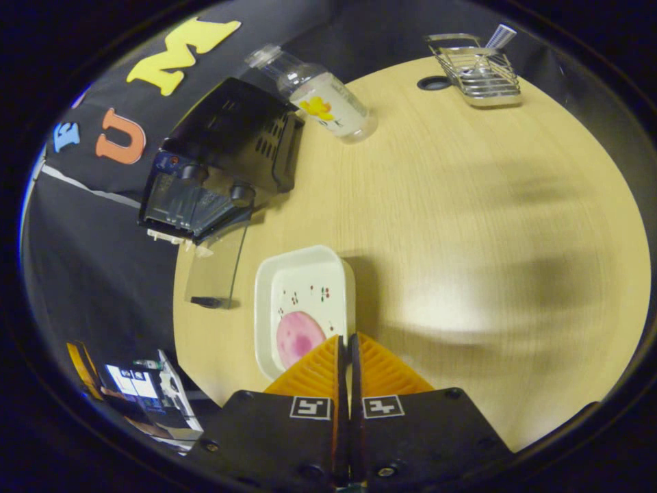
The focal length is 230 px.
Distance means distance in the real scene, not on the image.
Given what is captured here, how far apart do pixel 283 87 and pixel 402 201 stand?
190 mm

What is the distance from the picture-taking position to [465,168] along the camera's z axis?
0.17 metres

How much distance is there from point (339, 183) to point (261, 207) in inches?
6.77

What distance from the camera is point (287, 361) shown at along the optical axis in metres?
0.18

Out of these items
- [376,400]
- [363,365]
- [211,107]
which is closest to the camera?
[376,400]

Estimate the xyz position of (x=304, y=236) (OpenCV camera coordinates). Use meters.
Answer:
(-0.030, -0.014, 0.275)

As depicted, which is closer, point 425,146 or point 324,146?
point 425,146

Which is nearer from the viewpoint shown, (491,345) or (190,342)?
(491,345)

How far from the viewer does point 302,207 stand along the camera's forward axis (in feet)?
0.97

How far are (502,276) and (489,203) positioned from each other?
0.228ft

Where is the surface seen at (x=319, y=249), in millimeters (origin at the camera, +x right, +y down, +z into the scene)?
(-7, 3, 177)

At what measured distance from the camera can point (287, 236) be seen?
0.976 ft

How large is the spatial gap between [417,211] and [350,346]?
0.14 metres

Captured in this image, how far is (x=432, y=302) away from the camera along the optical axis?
0.512ft

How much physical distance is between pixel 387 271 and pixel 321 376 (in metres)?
0.12

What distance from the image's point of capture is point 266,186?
0.938ft

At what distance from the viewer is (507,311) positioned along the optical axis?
11.4 centimetres

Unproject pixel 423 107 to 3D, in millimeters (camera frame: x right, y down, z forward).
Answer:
(117, -204, 211)

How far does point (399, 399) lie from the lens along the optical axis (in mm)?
64

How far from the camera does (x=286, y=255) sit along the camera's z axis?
205 millimetres

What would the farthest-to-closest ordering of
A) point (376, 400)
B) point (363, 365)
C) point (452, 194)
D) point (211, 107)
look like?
point (211, 107) > point (452, 194) > point (363, 365) > point (376, 400)

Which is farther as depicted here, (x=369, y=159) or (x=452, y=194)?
(x=369, y=159)

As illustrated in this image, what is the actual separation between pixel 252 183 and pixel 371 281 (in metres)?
0.20
